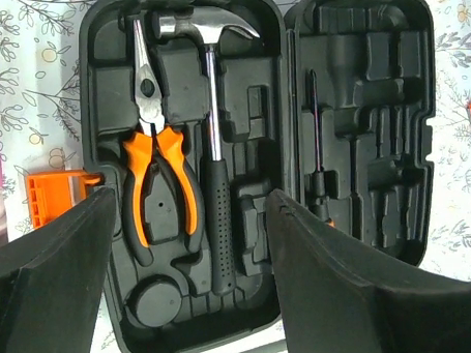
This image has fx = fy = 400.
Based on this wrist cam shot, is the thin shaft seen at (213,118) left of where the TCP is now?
No

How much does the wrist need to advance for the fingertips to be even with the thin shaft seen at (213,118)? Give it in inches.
4 in

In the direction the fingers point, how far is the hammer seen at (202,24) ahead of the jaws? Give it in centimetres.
15 cm

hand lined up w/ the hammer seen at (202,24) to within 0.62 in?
No

